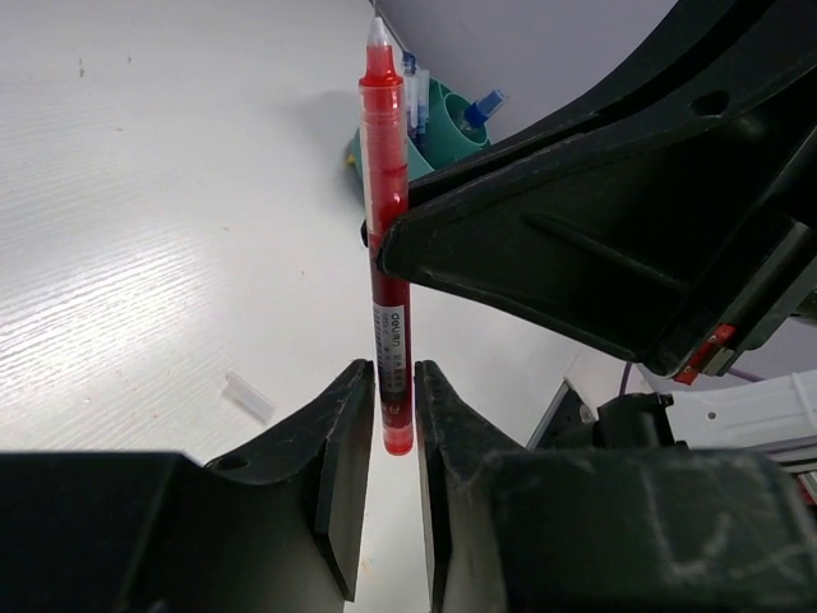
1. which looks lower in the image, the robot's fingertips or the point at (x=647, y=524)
The point at (x=647, y=524).
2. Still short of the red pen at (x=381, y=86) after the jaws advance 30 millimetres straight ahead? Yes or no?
No.
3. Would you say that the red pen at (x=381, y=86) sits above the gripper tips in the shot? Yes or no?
Yes.
